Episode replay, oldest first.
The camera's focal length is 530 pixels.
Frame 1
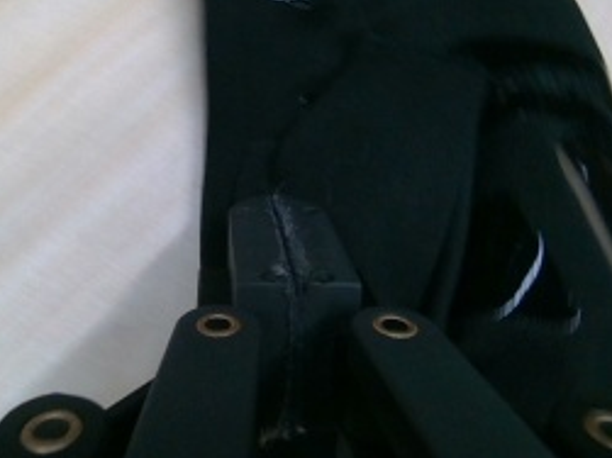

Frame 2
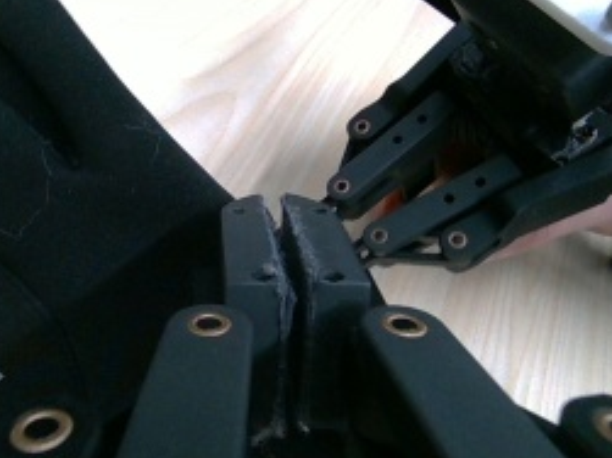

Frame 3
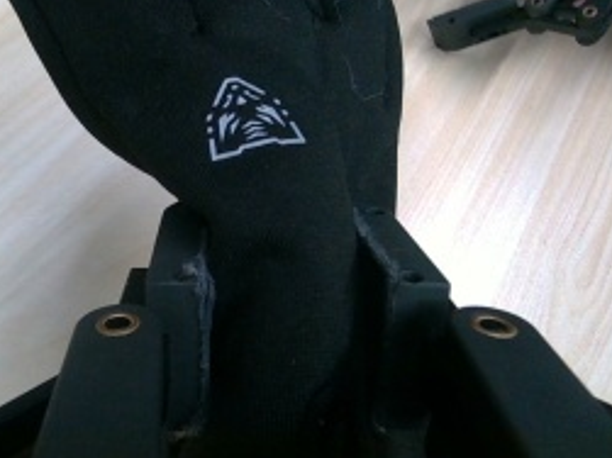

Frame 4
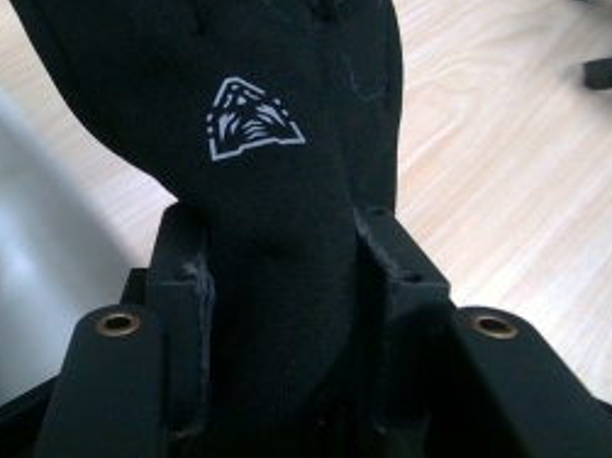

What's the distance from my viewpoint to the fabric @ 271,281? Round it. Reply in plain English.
I'd say 9cm.
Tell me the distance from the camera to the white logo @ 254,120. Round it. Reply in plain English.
9cm or so.
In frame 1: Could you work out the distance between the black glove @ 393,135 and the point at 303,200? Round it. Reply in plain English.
Roughly 3cm in a straight line.
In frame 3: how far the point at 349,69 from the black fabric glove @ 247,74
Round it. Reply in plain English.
They're about 3cm apart.
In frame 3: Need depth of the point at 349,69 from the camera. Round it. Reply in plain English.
Around 11cm.
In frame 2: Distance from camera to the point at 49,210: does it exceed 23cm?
No.
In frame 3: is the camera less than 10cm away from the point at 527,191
No.
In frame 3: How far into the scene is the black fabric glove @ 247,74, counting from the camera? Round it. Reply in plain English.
The depth is 9cm.
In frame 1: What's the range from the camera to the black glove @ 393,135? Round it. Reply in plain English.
12cm, roughly.
